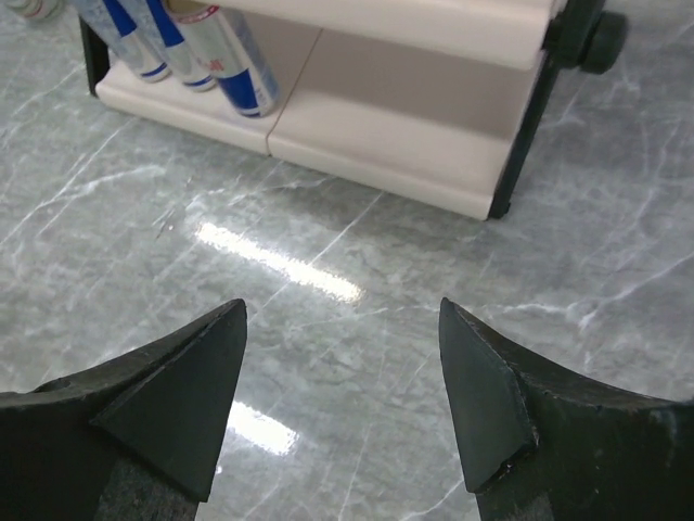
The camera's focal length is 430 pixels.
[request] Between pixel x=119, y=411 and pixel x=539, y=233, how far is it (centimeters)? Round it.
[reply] 39cm.
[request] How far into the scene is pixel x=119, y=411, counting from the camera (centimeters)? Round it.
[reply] 7cm.
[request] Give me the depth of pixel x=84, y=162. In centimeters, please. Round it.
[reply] 50cm.
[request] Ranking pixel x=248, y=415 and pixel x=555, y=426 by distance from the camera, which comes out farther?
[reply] Pixel x=248, y=415.
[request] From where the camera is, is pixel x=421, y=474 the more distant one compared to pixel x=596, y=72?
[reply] Yes.
